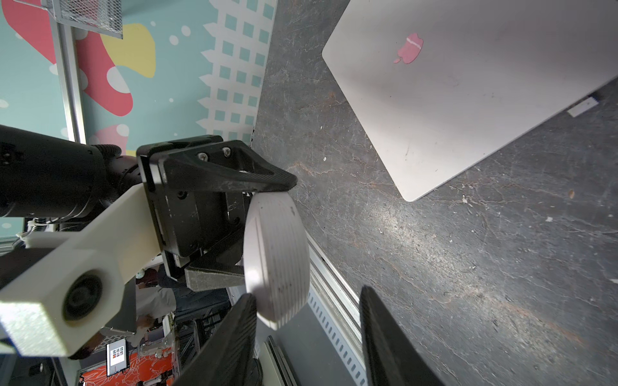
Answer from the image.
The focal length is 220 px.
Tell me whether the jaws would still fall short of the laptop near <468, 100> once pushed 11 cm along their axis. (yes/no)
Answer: yes
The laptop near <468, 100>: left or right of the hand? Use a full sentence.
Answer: Horizontally, the laptop near <468, 100> is offset from the gripper to the right.
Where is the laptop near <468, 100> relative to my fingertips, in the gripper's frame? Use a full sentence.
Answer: In the end effector's own frame, reaching the laptop near <468, 100> takes a move of 17.8 cm to the right, 6.2 cm up and 18.9 cm forward.
